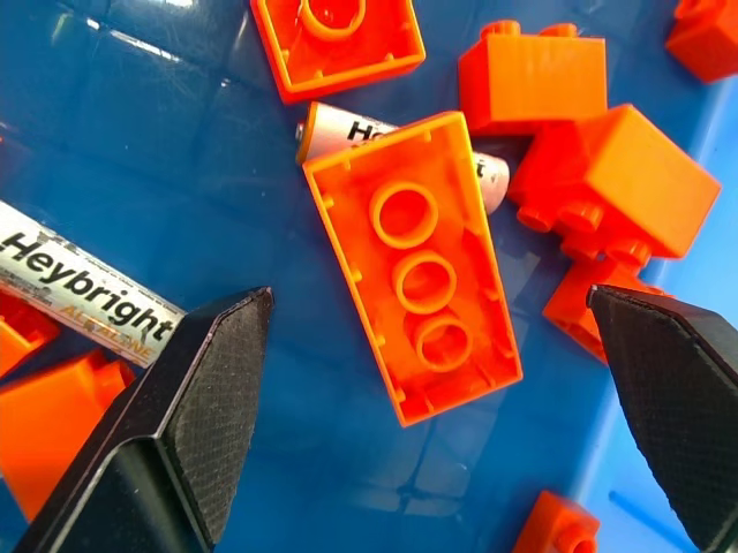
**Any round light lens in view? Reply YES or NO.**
NO.

